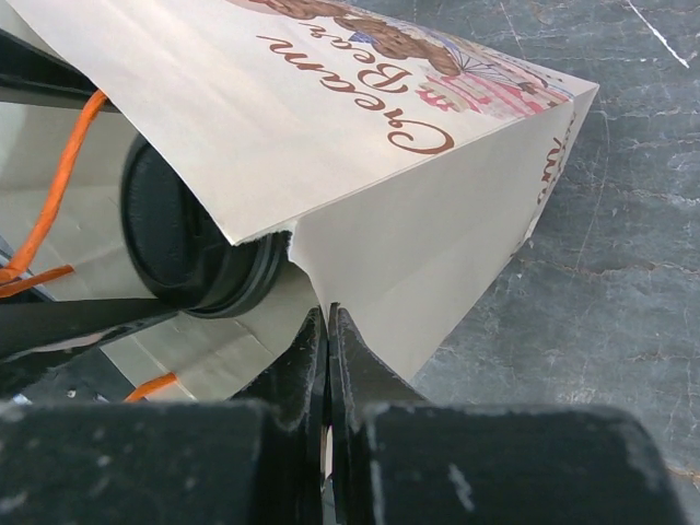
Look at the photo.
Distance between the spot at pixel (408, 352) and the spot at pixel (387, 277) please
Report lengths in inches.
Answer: 2.1 inches
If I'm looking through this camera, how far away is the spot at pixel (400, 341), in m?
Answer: 0.191 metres
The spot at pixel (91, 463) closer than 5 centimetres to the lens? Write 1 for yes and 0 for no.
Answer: 1
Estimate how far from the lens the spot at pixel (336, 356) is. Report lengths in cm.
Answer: 10.2 centimetres
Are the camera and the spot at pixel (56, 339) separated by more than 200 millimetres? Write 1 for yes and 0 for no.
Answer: 0
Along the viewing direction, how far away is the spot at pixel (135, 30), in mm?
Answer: 141 millimetres
